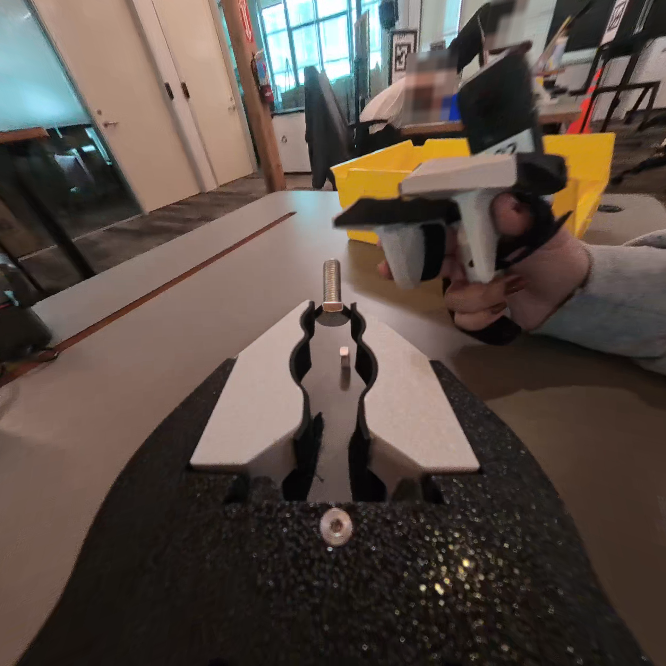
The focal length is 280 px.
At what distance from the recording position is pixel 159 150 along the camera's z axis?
11.467 ft

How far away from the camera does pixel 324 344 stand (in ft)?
0.866

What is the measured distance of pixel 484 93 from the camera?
19.7 cm

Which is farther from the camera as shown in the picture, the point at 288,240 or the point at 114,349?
the point at 288,240

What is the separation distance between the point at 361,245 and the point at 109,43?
4407mm

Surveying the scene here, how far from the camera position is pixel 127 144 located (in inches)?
125.80

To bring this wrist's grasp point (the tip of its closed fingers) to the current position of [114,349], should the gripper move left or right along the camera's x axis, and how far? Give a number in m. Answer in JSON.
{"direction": "left", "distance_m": 0.233}

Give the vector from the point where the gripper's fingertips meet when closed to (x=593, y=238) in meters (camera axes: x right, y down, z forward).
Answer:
(0.336, -0.105, 0.210)

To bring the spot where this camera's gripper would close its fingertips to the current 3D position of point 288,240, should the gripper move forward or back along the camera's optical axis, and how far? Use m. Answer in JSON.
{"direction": "forward", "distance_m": 0.328}

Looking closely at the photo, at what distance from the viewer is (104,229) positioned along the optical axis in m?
3.170

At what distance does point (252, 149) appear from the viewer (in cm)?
464.9

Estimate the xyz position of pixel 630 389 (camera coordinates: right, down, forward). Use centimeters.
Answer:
(20.4, 3.9, 19.2)

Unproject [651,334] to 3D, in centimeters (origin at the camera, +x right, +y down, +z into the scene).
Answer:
(21.5, 0.1, 18.9)

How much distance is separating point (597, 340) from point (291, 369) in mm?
243

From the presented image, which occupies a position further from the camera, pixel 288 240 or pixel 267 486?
pixel 288 240

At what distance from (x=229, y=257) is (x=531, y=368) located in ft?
1.400

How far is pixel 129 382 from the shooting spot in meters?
0.256

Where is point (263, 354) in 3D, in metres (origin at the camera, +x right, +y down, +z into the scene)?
(-0.024, 0.007, 0.095)

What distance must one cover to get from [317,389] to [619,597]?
0.183m

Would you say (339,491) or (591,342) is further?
(591,342)

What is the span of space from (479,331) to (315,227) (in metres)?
0.377

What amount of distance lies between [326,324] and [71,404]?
255mm

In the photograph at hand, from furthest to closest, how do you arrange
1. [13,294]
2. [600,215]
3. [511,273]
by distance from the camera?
[600,215], [13,294], [511,273]

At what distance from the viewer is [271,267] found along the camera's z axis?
15.94 inches

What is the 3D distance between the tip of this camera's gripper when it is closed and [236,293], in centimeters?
24.7

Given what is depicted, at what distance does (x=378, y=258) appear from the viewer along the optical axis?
388mm

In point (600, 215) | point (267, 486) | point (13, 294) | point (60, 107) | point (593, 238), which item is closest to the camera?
point (267, 486)
